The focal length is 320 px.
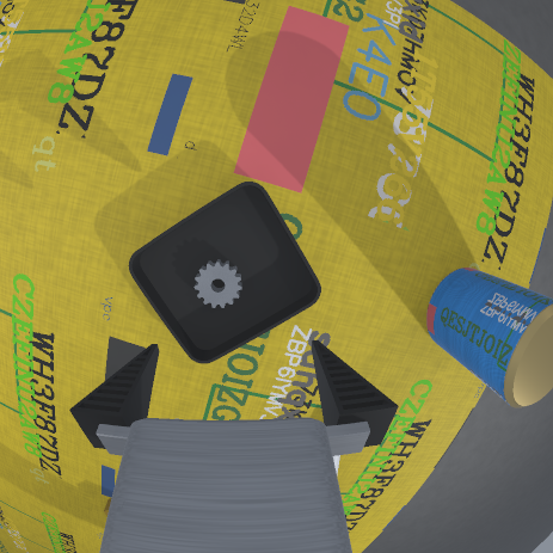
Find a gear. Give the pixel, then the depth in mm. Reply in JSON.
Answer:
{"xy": [215, 292], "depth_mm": 214}

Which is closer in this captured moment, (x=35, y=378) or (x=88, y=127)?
(x=88, y=127)

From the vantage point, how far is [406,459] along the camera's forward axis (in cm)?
29.5

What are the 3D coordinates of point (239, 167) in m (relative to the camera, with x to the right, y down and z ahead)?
(-0.025, -0.074, 0.209)

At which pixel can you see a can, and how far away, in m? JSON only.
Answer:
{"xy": [502, 333], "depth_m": 0.160}

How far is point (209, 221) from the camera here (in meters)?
0.213

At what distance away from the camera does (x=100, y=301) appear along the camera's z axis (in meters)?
0.221

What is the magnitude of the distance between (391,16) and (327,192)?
166 millimetres

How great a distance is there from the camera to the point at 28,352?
225 mm

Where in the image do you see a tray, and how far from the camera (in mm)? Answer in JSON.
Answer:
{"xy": [245, 249], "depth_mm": 220}

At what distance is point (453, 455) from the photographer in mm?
1144

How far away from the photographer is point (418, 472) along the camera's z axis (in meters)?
0.305

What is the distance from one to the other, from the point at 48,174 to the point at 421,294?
0.313m

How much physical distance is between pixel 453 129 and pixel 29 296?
381mm

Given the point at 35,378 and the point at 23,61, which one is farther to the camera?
the point at 35,378

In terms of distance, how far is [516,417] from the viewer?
1.152 meters

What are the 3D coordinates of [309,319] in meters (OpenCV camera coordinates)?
(0.025, 0.033, 0.241)

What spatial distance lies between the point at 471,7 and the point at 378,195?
3.907ft

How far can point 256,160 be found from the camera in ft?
0.687
